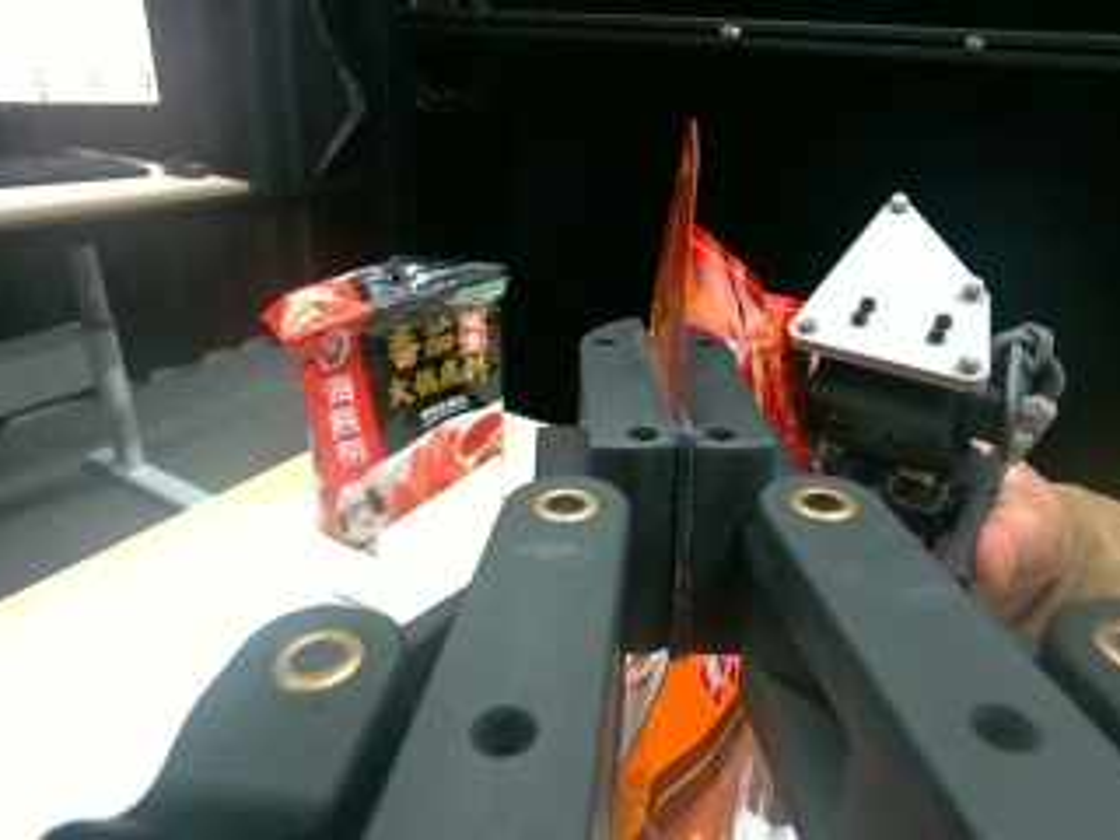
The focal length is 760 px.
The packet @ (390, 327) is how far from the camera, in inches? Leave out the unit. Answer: 17.8
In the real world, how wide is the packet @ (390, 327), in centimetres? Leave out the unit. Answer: 13.0
